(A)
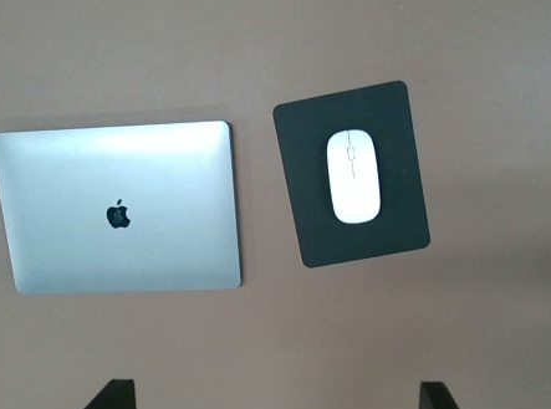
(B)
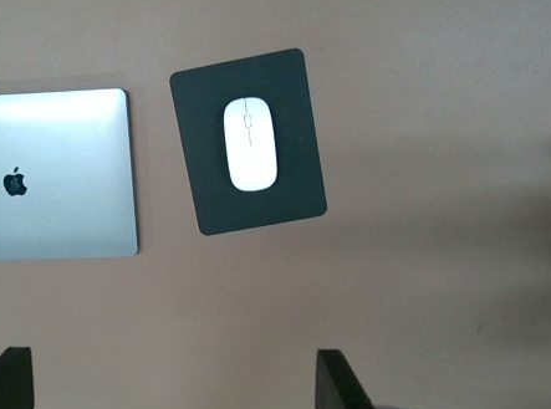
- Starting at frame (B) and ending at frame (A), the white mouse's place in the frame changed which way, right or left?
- Right.
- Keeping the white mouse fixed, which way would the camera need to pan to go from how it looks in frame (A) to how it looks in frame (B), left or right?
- Right.
